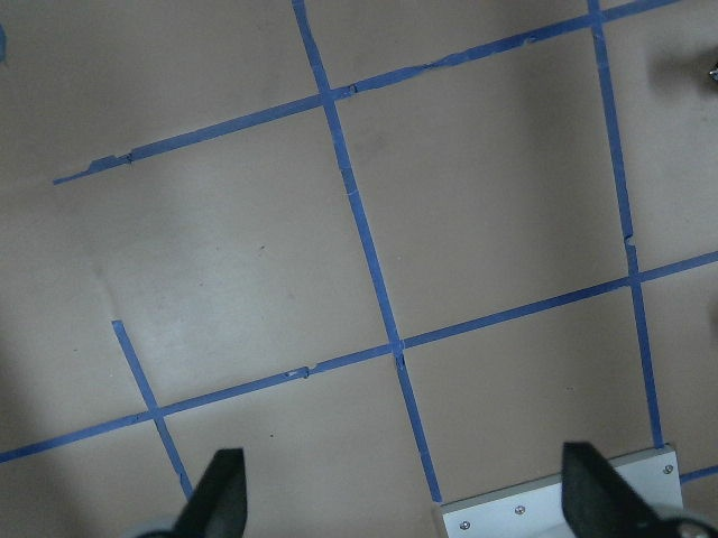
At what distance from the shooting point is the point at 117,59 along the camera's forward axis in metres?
0.44

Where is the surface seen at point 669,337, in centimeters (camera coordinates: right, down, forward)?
(30.9, 6.9, 52.3)

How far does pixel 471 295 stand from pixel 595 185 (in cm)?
15.1

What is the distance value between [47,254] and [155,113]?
165mm

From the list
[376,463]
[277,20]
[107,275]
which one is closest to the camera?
[277,20]

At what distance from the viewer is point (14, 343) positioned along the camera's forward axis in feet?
1.62

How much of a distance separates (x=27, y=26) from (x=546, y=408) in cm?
59.0

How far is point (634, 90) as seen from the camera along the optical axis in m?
0.46

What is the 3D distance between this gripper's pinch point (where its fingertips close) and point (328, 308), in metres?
0.34

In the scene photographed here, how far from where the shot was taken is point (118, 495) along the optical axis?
1.777ft

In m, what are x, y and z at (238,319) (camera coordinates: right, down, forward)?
(-0.117, 0.049, 0.499)

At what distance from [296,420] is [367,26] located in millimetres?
376

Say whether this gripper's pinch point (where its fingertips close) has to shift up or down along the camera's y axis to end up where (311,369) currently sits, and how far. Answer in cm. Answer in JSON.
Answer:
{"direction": "down", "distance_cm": 4.1}

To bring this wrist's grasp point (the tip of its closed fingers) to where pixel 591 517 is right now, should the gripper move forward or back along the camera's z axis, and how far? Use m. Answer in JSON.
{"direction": "back", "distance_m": 0.034}

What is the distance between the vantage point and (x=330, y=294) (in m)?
0.50

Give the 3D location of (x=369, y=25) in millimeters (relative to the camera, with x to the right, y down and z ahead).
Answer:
(7, -205, 438)

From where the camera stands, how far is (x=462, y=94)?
1.492 feet

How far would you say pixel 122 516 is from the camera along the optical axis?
21.57 inches

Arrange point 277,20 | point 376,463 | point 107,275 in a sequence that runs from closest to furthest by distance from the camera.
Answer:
point 277,20, point 107,275, point 376,463

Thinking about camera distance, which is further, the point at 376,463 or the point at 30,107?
the point at 376,463

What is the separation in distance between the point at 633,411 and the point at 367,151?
1.261ft

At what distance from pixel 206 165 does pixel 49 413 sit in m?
0.30

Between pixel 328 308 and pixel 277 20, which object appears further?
pixel 328 308

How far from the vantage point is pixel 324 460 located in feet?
1.78

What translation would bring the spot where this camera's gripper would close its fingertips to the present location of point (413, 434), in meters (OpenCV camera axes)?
(0.042, 0.113, 0.378)

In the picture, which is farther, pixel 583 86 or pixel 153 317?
pixel 153 317

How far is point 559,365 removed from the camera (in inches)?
20.68
